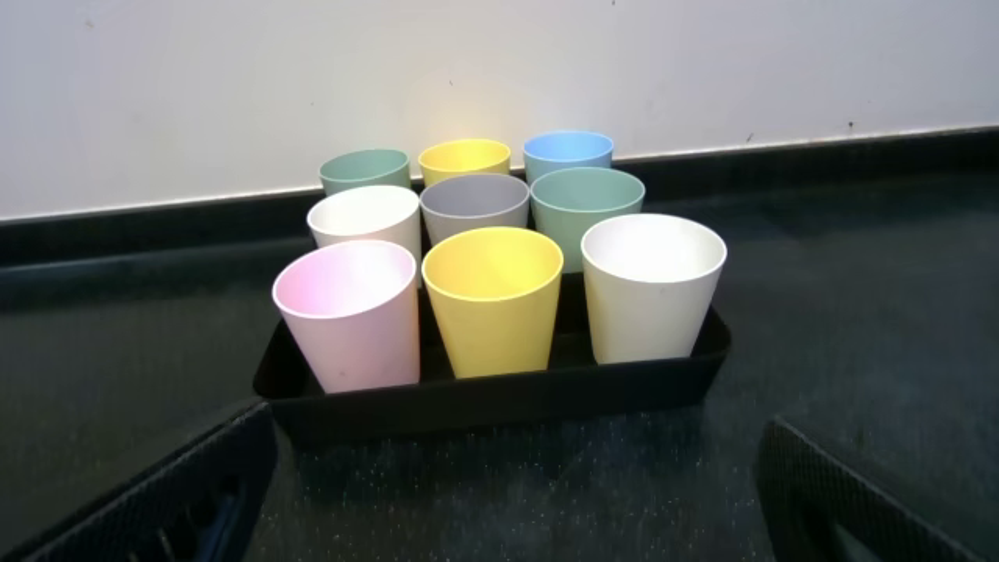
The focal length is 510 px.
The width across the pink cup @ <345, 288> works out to 64 mm.
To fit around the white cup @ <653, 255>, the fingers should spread 65 mm.
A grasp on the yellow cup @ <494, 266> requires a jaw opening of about 62 mm.
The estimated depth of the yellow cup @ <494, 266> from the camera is 297 mm.
